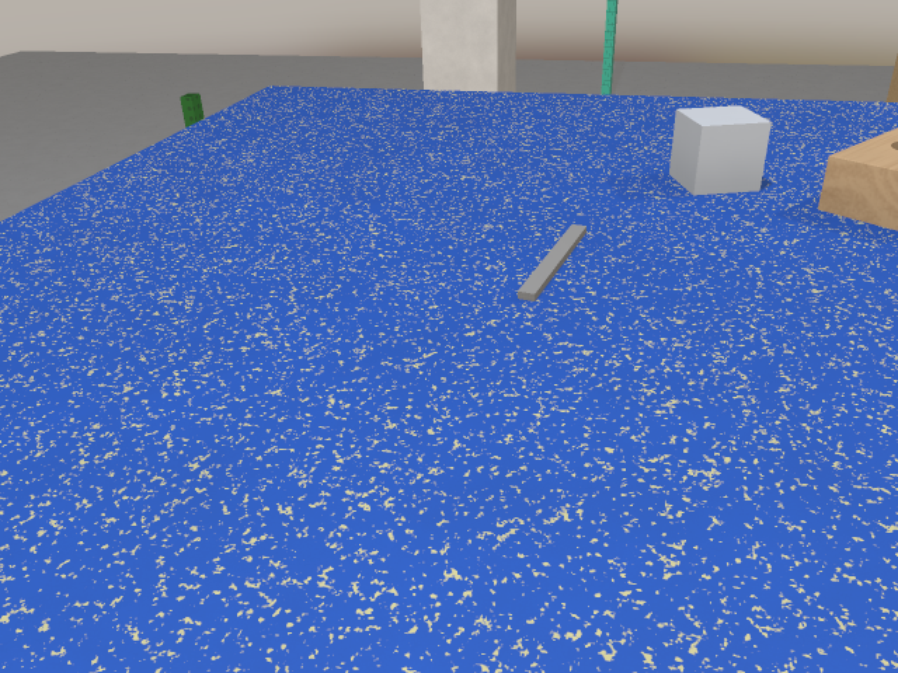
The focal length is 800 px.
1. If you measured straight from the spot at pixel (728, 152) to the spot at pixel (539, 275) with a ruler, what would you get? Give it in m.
around 0.201 m
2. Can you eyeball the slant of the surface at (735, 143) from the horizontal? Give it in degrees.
around 90°
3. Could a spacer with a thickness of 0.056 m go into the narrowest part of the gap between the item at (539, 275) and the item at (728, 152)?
yes
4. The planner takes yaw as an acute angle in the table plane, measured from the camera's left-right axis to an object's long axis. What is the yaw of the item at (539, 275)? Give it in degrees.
around 66°
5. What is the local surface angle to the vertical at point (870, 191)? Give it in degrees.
around 0°
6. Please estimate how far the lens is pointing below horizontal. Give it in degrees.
around 29°
